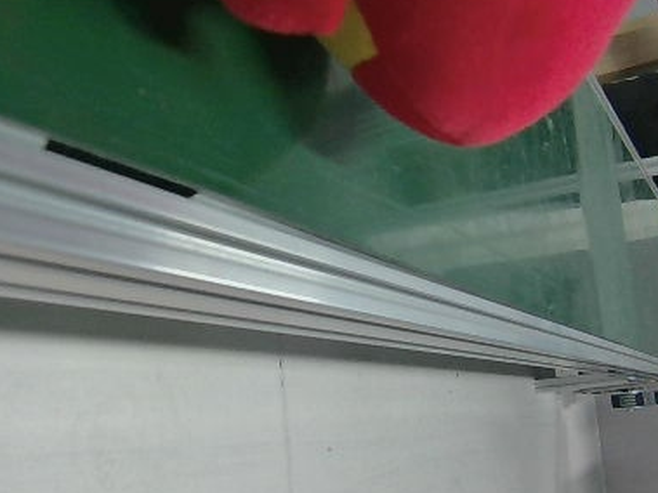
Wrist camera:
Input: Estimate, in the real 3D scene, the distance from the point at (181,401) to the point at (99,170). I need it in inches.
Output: 13.3
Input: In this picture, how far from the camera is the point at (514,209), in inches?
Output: 18.3
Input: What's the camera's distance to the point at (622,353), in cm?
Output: 73.3
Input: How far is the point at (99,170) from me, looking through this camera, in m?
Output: 0.161
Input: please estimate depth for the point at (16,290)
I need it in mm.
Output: 173
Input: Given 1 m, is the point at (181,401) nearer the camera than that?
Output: Yes.
